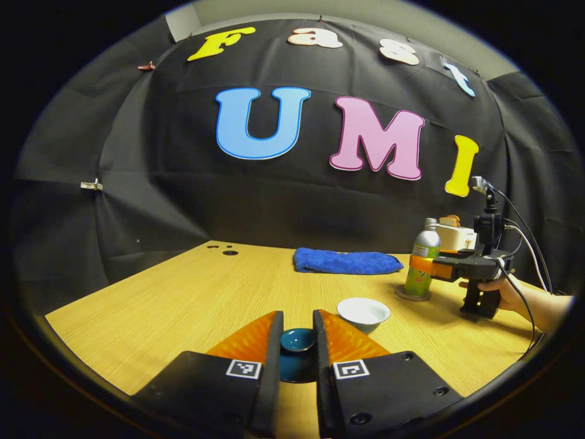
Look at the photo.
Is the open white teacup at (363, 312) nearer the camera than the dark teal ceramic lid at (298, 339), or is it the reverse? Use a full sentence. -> Comparing the open white teacup at (363, 312) and the dark teal ceramic lid at (298, 339), the smaller distance from the camera belongs to the dark teal ceramic lid.
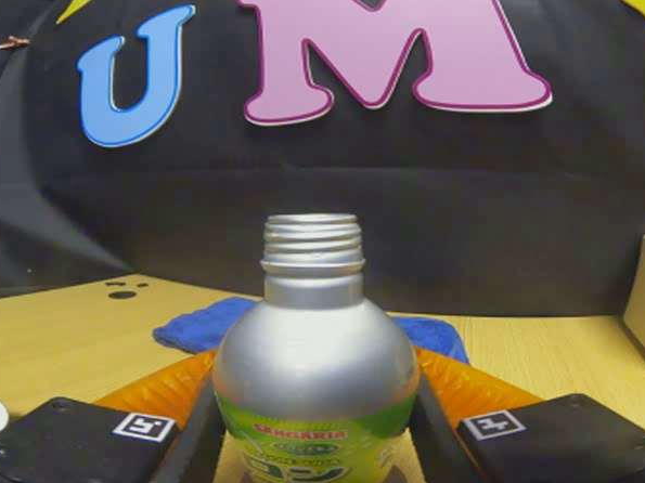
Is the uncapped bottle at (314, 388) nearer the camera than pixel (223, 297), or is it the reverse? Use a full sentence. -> Comparing the uncapped bottle at (314, 388) and pixel (223, 297), the smaller distance from the camera belongs to the uncapped bottle at (314, 388).
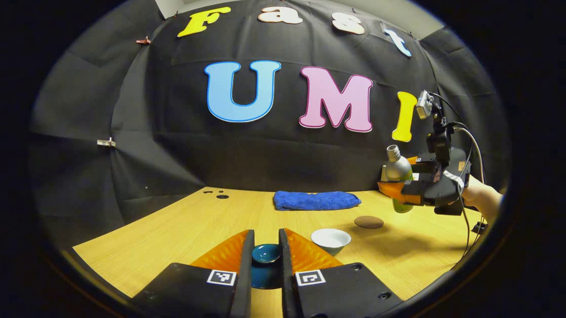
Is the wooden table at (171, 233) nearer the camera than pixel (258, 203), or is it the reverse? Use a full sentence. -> Comparing the wooden table at (171, 233) and pixel (258, 203), the smaller distance from the camera belongs to the wooden table at (171, 233).
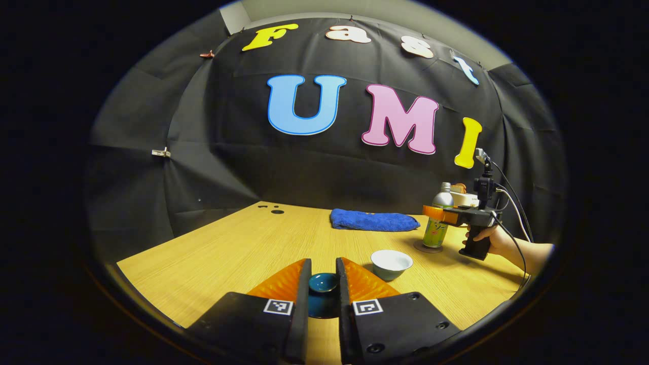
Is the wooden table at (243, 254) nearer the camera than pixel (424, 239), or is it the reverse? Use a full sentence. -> Comparing the wooden table at (243, 254) and pixel (424, 239), the smaller distance from the camera belongs to the wooden table at (243, 254).
